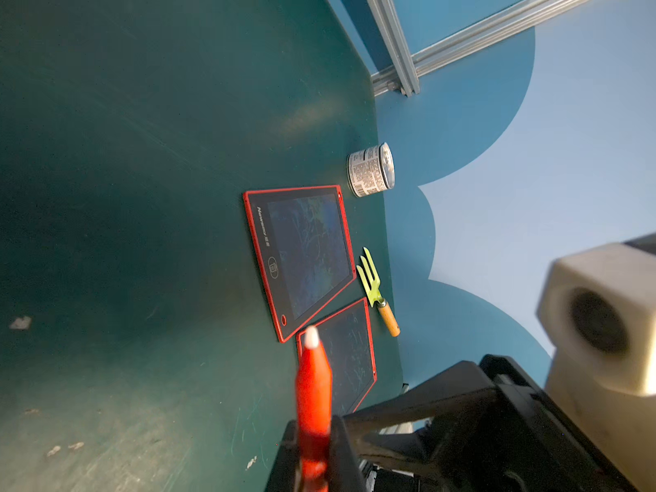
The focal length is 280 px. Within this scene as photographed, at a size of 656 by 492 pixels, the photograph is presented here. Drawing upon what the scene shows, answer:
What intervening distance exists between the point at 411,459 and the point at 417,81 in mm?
693

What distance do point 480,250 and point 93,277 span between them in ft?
2.14

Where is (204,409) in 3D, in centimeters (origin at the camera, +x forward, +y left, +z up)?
(18.3, 8.8, -10.9)

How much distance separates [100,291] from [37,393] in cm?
4.8

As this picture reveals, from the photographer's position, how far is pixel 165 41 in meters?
0.20

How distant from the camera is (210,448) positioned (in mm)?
182

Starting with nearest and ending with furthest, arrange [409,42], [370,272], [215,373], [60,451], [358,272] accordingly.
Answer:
[60,451] < [215,373] < [358,272] < [370,272] < [409,42]

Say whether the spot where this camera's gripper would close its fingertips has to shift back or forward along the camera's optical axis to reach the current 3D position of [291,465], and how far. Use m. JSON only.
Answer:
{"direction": "back", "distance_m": 0.024}

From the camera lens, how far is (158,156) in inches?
7.09

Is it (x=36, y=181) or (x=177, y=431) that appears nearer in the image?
(x=36, y=181)

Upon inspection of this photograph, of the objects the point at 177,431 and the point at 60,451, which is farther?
the point at 177,431

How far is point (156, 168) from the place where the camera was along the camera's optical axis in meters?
0.18

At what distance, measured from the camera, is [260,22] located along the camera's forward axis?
304mm

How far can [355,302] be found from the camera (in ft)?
1.44

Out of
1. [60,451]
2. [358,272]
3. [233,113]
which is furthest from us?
[358,272]

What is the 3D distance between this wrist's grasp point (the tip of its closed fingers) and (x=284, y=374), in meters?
0.19

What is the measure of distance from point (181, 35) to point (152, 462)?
0.895ft

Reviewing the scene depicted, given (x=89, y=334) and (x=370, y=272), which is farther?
(x=370, y=272)

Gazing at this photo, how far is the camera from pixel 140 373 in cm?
15.0

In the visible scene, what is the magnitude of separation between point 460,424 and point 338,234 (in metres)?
0.31

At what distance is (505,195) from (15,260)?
700mm

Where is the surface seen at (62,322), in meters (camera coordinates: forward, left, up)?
(0.124, 0.129, -0.035)

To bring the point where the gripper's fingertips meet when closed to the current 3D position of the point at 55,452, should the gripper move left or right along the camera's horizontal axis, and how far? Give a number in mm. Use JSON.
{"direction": "left", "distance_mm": 121}

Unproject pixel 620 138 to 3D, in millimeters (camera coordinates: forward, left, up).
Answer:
(537, -516, 176)

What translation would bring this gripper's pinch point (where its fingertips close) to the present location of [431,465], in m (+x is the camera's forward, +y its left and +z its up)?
(0.032, -0.052, -0.036)

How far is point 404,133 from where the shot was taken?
2.197 ft

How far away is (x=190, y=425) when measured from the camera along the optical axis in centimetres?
17.3
